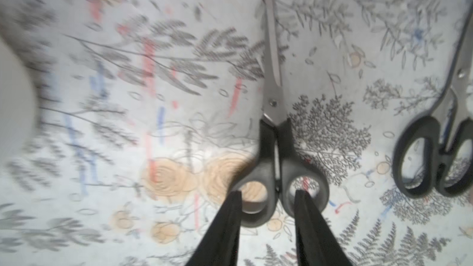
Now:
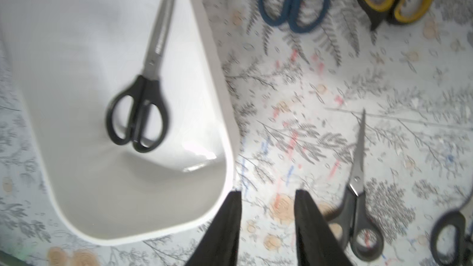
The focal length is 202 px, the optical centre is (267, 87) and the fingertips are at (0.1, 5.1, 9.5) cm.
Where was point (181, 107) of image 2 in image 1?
out of view
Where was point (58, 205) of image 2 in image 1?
out of view
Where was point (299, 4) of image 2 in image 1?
out of view
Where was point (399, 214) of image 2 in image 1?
[347, 142]
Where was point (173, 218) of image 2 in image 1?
out of view
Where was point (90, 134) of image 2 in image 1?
out of view
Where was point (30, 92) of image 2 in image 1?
out of view
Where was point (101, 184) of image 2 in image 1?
out of view
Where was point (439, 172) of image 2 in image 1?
[402, 61]
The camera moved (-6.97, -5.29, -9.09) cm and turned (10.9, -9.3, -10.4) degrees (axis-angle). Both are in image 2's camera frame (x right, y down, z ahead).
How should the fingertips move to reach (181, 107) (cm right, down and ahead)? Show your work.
Match in image 1: out of view, so can't triangulate
Depth by eye ≈ 22.1 cm
Right of the camera = (x - centre x) · depth / focal length = (181 - 267) · 22.1 / 202 = -9.4 cm
Down from the camera = (y - centre y) · depth / focal length = (107 - 87) · 22.1 / 202 = 2.2 cm
Offset = (right, down, depth) - fingertips = (-9.4, 2.2, 22.1) - (0.1, 5.1, 9.5) = (-9.5, -2.9, 12.6) cm
Is that point where the fingertips would close? no
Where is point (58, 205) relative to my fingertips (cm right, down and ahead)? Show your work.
Match in image 1: out of view, so can't triangulate
Depth by eye ≈ 16.8 cm
Right of the camera ≈ -17.5 cm
Down from the camera ≈ 9.2 cm
Offset = (right, down, depth) - fingertips = (-17.5, 9.2, 16.8) - (0.1, 5.1, 9.5) = (-17.6, 4.1, 7.3) cm
Is that point where the fingertips would close? no
